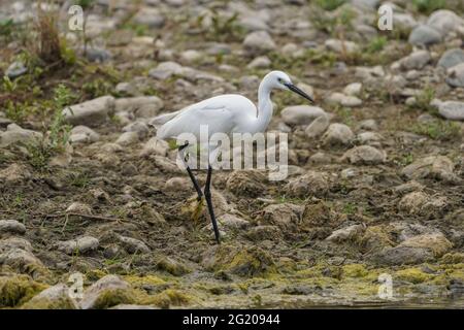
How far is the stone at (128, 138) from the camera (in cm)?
1239.8
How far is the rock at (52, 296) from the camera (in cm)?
739.5
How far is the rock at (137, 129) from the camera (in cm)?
1271.9
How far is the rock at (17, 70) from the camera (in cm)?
1377.3
